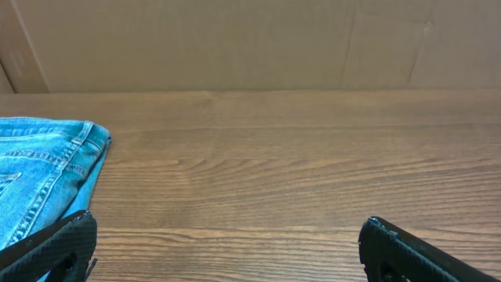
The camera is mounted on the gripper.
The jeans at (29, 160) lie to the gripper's left.
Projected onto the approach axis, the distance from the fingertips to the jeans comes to 20 centimetres.
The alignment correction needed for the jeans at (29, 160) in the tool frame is 24 centimetres to the left and 10 centimetres down.
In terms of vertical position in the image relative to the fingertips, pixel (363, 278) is further down.
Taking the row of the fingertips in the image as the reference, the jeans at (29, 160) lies above it.
